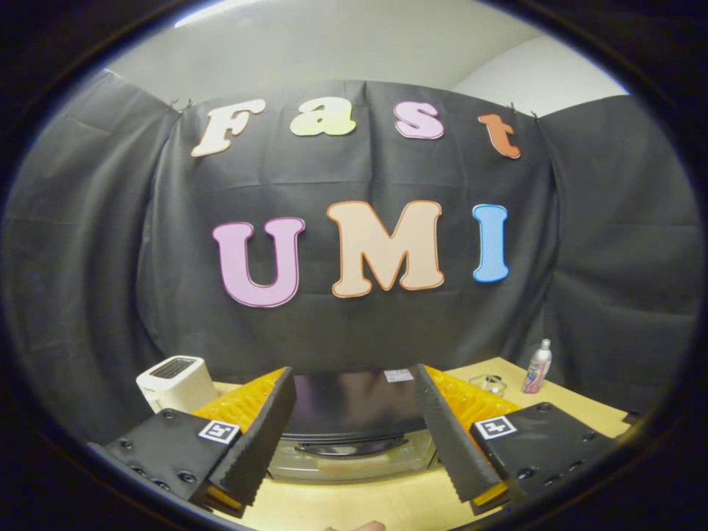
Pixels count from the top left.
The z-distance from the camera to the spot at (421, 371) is 5.1 inches.
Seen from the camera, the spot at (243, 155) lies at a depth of 26.8 inches.
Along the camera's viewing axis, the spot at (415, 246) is 28.7 inches out.
